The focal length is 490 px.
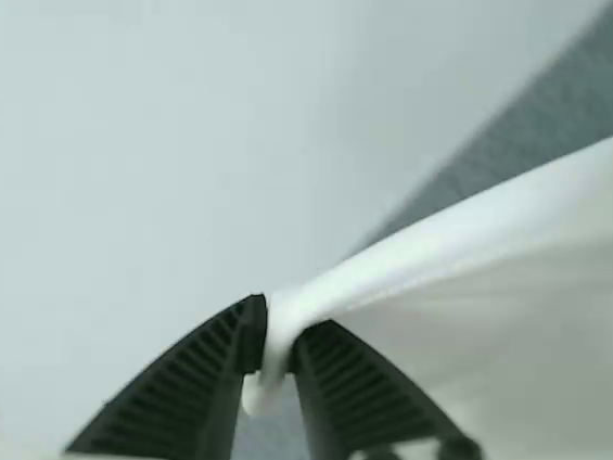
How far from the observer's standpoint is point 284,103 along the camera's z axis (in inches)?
15.60

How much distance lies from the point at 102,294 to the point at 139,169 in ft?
0.388

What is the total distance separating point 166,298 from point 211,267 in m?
0.050

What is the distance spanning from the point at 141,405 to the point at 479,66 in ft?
1.419

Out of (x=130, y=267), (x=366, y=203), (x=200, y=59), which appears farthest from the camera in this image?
(x=366, y=203)

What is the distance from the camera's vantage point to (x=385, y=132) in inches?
17.55

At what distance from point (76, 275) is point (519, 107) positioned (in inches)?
16.66

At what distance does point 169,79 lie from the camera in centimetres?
36.7

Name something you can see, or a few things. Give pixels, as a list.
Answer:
- white shirt (495, 291)

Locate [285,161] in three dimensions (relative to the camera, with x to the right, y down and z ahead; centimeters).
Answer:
(-1.8, -6.0, 42.4)

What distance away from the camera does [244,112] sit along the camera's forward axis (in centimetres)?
38.9

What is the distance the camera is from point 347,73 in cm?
40.1

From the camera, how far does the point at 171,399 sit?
9.3 centimetres

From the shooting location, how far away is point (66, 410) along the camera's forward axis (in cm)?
47.0

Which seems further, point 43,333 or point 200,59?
point 43,333

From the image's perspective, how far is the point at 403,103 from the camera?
17.12 inches

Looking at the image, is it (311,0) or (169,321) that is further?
(169,321)

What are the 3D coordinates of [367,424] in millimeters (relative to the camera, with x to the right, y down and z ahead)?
(11, 34, 88)
